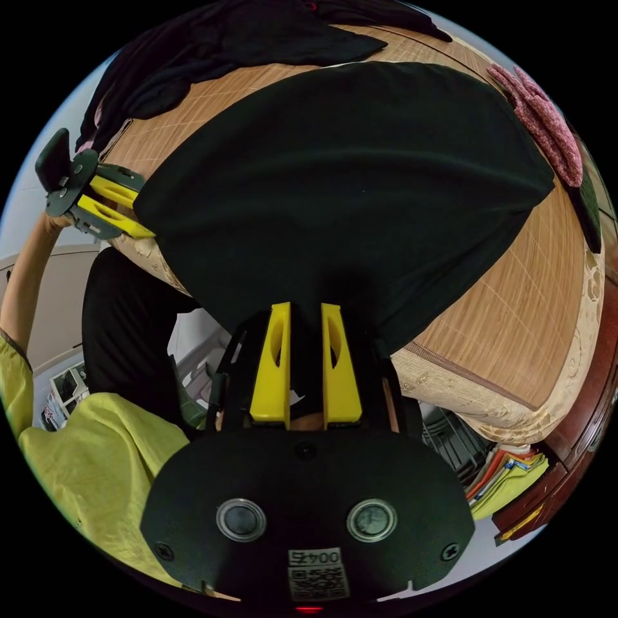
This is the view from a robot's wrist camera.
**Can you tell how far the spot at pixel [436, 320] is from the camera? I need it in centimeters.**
Roughly 16.0 centimeters.

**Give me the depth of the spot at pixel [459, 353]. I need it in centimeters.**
About 16.2 centimeters.

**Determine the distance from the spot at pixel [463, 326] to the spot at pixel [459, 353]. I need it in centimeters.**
Roughly 3.3 centimeters.

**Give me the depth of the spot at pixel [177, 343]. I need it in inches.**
34.4 inches or so.

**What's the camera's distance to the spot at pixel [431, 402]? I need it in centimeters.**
19.6 centimeters, roughly.

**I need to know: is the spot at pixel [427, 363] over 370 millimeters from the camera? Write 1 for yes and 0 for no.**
0

